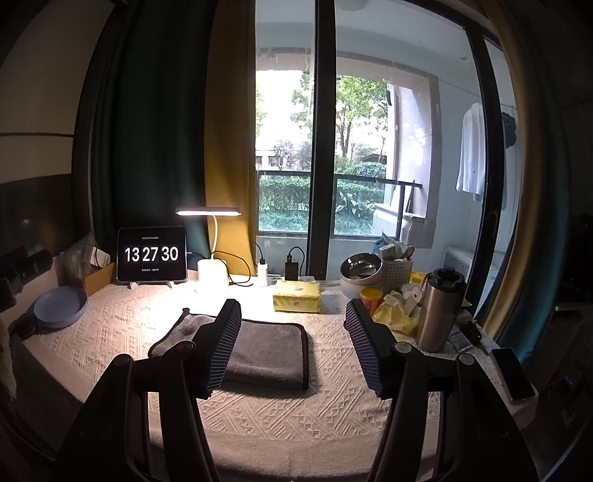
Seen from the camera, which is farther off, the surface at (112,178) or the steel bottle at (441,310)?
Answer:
the surface at (112,178)
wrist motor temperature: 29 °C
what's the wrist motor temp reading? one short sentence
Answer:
The wrist motor is at 29 °C.
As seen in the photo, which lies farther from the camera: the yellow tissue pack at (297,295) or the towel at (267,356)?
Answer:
the yellow tissue pack
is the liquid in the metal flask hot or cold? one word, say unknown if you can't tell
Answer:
Unknown
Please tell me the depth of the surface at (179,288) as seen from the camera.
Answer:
about 24.6 inches
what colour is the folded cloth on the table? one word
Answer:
Grey
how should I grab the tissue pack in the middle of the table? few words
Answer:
Grip gently, don't crush it
